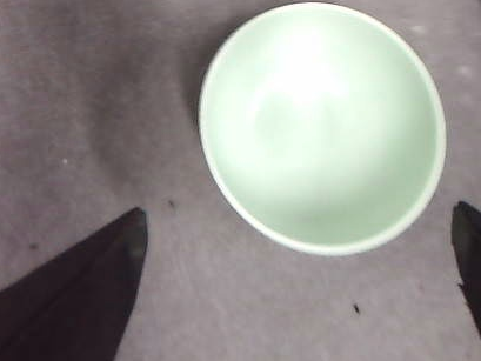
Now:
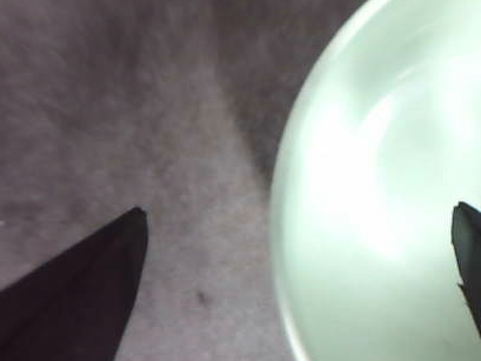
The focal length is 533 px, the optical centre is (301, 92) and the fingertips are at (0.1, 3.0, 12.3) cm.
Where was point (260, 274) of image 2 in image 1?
[203, 192]
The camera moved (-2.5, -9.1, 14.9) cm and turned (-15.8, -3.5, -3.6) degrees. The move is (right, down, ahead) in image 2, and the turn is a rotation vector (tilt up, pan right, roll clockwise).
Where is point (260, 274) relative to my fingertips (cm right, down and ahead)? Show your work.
In image 1: (203, 192)
Lens distortion: small
Without the rotation = (203, 192) rotated by (15.8, 3.5, 3.6) degrees = (236, 38)
Disparity in y = 38 - 274 = -236 px
Pixels from centre = 38 - 92 = -54 px
Depth = (focal length * move down - pixels from centre * move ahead) / disparity = (533 * (-9.1) - (-54) * 14.9) / (-236) = (-4850.3 - (-804.6)) / (-236) = -4045.7 / (-236) = 17.1 cm
Right of the camera = (x - centre x) * depth / focal length = (260 - 301) * 17.1 / 533 = -1.3 cm
Down from the camera = (y - centre y) * depth / focal length = (274 - 92) * 17.1 / 533 = 5.8 cm
Offset = (right, down, depth) - fingertips = (-1.3, 5.8, 17.1) - (0.1, 3.0, 12.3) = (-1.4, 2.8, 4.8) cm
Between the fingers? no
